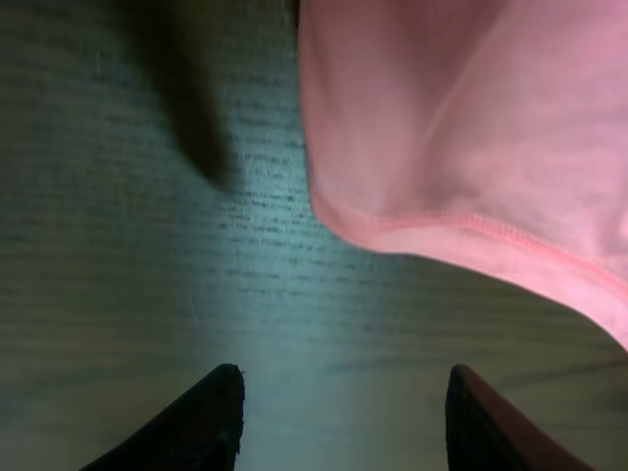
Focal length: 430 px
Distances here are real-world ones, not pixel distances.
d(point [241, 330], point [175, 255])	4 cm
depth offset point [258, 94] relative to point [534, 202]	-3 cm
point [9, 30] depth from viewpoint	8 cm
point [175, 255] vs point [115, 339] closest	point [175, 255]
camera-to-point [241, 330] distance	15 cm
